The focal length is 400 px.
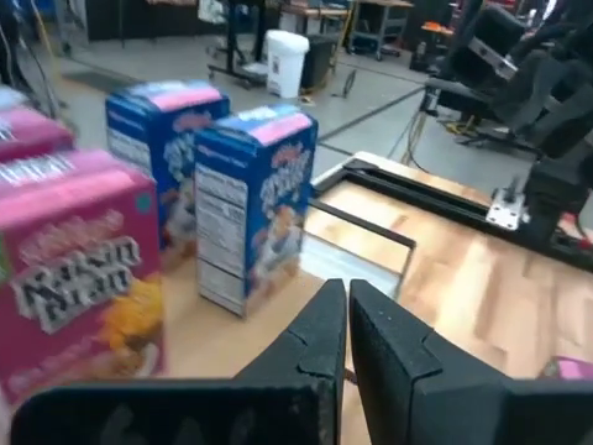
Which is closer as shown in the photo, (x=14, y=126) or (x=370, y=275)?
(x=14, y=126)

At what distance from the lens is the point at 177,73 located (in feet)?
13.922

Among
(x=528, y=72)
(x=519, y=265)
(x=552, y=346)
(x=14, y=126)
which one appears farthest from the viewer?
(x=519, y=265)

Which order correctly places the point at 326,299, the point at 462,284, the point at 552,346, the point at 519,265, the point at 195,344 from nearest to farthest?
the point at 326,299 < the point at 195,344 < the point at 552,346 < the point at 462,284 < the point at 519,265

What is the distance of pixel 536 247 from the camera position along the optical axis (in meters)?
0.677

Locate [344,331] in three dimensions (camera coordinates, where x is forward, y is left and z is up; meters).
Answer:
(0.075, -0.009, -0.021)

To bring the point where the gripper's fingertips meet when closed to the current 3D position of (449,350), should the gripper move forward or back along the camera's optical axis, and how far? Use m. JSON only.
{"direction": "back", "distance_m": 0.044}

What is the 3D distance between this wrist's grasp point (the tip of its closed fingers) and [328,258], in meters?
0.229

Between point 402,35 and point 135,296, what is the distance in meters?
6.257

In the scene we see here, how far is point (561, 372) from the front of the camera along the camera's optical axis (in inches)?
11.65

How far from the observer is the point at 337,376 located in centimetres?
6.0

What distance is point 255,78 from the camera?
4.360 metres

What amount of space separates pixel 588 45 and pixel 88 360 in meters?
0.397

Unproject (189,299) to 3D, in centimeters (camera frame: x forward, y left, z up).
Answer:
(27.9, 7.4, -5.4)

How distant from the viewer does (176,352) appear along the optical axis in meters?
0.242

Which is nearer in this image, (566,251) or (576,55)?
(576,55)

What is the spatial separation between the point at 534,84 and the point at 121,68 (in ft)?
15.042

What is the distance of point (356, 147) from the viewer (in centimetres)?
336.0

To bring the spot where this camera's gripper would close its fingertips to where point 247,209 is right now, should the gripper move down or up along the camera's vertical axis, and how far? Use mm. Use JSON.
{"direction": "up", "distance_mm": 27}

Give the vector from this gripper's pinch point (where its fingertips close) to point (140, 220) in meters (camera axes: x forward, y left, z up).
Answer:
(0.061, 0.079, 0.021)

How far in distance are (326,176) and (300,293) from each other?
51.8 centimetres

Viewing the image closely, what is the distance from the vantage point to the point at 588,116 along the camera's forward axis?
0.970ft

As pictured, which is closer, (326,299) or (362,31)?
(326,299)

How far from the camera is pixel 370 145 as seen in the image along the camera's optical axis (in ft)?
11.352

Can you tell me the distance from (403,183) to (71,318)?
734mm

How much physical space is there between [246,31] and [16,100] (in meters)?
2.613

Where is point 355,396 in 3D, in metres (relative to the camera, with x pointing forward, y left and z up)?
(0.397, -0.059, -0.174)
